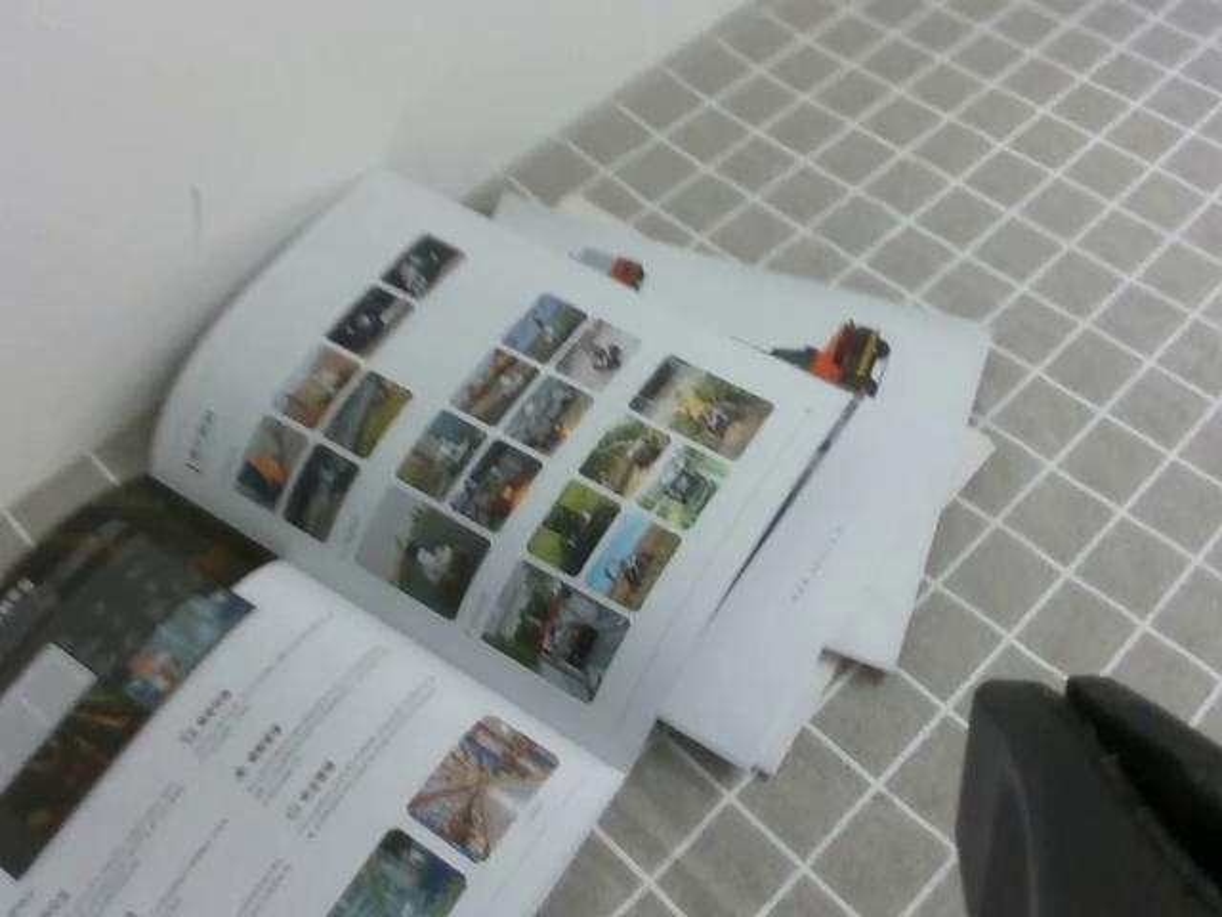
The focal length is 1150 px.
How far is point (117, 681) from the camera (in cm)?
51.6
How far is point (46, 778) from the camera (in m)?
0.494
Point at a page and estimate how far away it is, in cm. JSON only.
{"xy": [520, 459], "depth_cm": 54.8}
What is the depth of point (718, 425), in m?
0.556
